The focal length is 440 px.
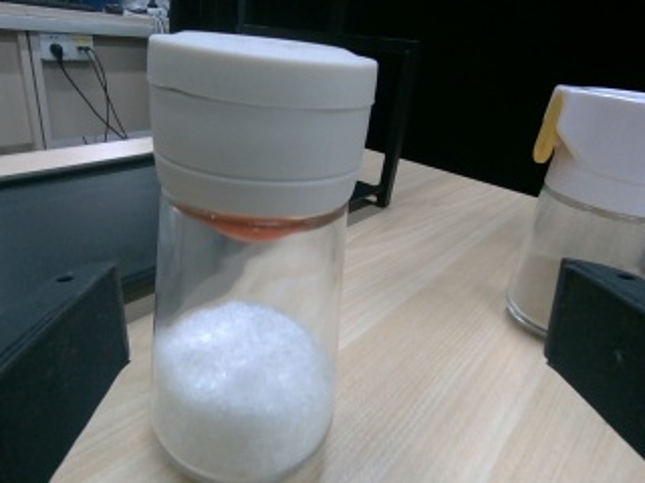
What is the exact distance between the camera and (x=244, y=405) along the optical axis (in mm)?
111

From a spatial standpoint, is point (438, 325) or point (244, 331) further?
point (438, 325)

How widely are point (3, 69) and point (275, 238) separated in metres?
1.592

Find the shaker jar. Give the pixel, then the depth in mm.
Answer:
(250,262), 97 mm

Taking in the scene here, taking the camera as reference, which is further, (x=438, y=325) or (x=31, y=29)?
(x=31, y=29)

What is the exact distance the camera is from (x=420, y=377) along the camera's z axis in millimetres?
182

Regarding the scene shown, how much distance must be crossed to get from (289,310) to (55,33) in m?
1.612

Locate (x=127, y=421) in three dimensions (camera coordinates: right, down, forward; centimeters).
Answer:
(-6.6, 6.2, 14.6)

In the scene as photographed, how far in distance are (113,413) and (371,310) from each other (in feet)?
0.412

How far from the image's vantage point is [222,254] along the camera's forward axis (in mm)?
96

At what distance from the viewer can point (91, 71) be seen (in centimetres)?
144.6

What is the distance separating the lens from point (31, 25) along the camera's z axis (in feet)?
4.115

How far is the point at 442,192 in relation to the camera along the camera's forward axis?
1.356 feet

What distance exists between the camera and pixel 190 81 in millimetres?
81

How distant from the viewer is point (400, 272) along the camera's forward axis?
263mm

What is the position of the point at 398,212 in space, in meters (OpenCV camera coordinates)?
(0.060, -0.023, 0.353)

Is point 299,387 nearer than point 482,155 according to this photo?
Yes

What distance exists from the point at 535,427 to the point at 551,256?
7.6 centimetres
